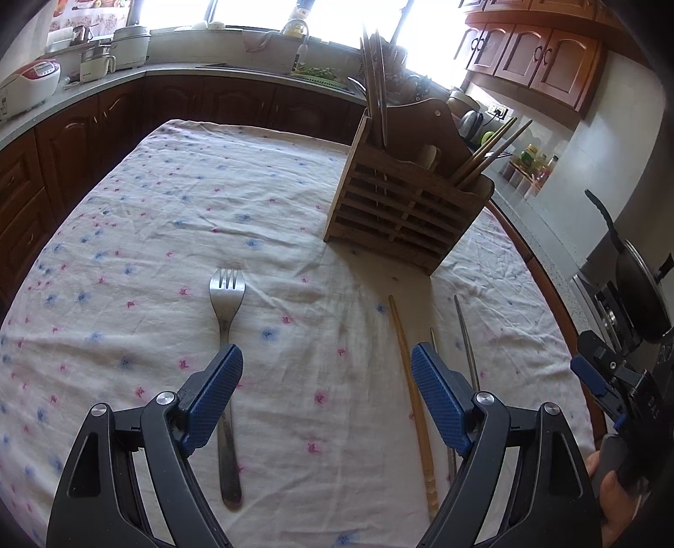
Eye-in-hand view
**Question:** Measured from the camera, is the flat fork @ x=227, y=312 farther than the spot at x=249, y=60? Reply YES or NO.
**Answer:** NO.

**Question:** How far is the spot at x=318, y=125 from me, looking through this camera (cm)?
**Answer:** Approx. 109.2 cm.

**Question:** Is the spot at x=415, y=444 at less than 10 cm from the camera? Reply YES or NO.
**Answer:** NO.

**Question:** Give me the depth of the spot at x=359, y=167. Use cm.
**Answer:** Approx. 22.1 cm.

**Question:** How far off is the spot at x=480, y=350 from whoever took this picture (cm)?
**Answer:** Approx. 24.4 cm.

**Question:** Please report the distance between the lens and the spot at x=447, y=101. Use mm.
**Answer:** Approx. 1233 mm.

